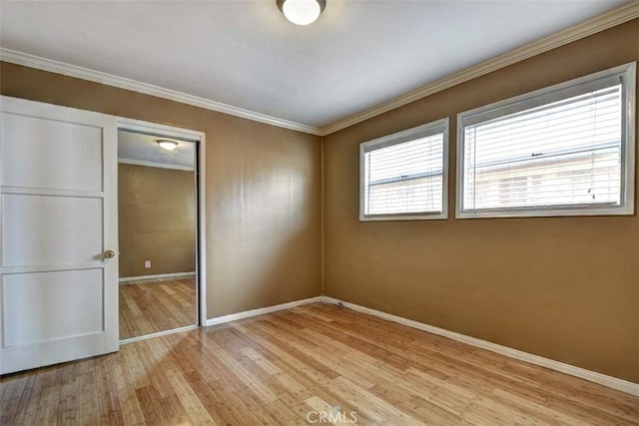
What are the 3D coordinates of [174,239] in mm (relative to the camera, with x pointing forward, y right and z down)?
(6340, -3226, 599)

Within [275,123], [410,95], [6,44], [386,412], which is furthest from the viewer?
[275,123]

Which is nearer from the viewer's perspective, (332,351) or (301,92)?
(332,351)

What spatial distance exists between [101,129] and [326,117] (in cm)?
258

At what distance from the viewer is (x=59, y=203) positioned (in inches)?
97.5

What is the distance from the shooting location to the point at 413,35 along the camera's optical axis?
2215mm

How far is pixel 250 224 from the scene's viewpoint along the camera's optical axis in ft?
12.5

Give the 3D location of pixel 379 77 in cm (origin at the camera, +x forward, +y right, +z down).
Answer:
(287, 61, -136)

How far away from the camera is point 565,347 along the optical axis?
7.39 feet

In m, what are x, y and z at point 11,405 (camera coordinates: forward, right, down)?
(1.89, -2.04, 1.28)

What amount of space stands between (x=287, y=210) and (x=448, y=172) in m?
2.21

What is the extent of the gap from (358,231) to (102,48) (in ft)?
10.8

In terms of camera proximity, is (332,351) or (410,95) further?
(410,95)

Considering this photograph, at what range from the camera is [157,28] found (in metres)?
2.13

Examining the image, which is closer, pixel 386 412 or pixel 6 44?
pixel 386 412

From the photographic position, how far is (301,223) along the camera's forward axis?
4324 mm

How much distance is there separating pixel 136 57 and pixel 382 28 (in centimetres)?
211

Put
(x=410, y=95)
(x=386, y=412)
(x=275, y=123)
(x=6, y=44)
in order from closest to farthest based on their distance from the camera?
(x=386, y=412), (x=6, y=44), (x=410, y=95), (x=275, y=123)

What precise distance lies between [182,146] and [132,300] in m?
2.69

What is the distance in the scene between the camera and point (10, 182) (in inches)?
90.1

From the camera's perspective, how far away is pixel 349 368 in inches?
93.1

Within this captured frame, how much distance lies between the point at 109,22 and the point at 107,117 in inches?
36.1

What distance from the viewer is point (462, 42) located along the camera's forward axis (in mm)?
2314
